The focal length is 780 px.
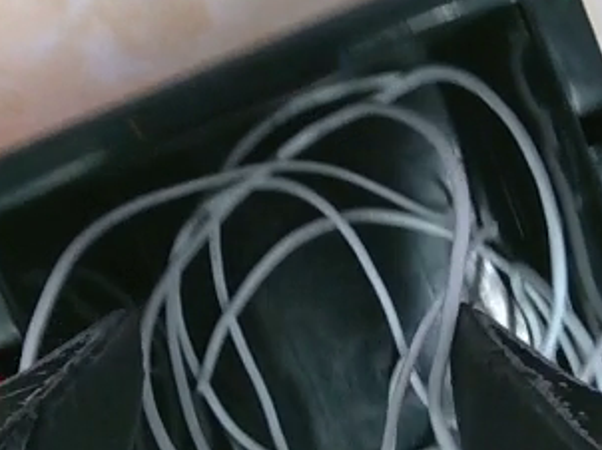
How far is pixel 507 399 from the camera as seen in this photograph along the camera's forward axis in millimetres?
111

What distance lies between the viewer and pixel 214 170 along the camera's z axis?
0.208 meters

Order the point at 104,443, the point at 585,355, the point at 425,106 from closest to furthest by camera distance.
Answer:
the point at 104,443 → the point at 585,355 → the point at 425,106

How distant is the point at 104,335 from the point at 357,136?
10.0cm

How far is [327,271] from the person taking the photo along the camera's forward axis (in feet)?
0.699

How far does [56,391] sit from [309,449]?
5.15 inches

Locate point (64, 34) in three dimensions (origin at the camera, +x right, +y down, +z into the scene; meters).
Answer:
(-0.063, -0.051, 0.210)

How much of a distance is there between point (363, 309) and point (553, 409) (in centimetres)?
12.0

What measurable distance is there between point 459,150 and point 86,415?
4.92 inches

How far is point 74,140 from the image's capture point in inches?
5.29

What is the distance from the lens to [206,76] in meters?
0.132

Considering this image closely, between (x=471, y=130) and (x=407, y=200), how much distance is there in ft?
0.082

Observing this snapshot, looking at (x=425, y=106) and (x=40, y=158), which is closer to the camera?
(x=40, y=158)

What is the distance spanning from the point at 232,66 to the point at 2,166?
43 millimetres

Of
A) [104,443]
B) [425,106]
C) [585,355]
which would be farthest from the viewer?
[425,106]

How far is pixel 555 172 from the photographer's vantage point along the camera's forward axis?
146mm

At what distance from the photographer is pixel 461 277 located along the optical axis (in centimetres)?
20.5

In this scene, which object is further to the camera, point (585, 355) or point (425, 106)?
point (425, 106)

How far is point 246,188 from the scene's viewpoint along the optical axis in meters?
0.207

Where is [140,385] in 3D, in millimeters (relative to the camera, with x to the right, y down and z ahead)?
(-31, 31, 150)

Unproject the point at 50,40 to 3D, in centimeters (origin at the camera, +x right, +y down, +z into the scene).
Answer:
(-6.7, -5.0, 21.1)

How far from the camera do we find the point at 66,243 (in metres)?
0.156
